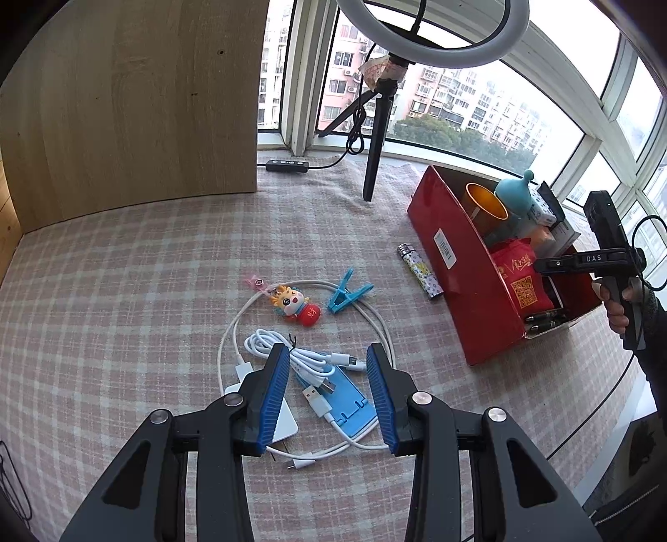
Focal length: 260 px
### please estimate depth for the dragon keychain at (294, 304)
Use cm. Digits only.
23.8

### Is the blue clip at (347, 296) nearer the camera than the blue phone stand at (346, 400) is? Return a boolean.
false

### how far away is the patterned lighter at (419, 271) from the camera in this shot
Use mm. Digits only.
298

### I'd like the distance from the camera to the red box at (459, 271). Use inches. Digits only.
10.4

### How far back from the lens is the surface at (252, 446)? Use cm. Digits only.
6.4

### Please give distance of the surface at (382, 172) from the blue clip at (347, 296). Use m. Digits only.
0.288

